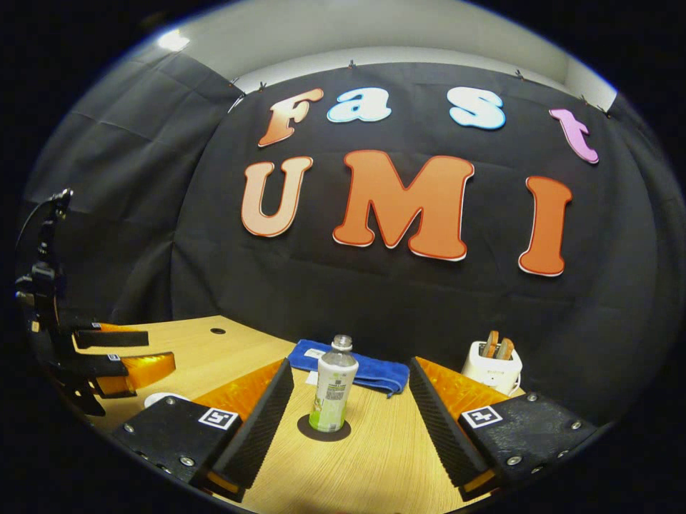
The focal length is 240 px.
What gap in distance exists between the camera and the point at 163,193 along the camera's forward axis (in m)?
0.701

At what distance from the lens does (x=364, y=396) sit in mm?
394

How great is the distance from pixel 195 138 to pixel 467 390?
1.264 metres

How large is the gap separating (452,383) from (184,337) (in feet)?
2.126

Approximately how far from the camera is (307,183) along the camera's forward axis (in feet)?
2.081

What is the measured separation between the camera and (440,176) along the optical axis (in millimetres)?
485

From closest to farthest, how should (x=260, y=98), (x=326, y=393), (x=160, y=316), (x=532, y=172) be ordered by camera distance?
1. (x=326, y=393)
2. (x=532, y=172)
3. (x=160, y=316)
4. (x=260, y=98)

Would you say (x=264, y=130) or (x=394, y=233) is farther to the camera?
(x=264, y=130)

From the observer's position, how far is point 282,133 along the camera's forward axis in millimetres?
713

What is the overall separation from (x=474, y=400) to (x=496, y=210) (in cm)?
50.1

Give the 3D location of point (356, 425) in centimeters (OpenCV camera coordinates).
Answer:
(2.0, 32.4, 28.9)

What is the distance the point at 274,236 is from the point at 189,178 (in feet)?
1.998

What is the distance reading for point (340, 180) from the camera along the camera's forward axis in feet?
1.947

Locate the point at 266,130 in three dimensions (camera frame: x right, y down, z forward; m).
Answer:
(-0.305, -0.574, 0.751)

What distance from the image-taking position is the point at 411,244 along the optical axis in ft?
1.657

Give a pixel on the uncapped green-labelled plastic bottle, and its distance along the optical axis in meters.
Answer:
[332, 385], 0.254 meters

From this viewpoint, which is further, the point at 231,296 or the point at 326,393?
the point at 231,296

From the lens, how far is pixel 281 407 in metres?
0.100
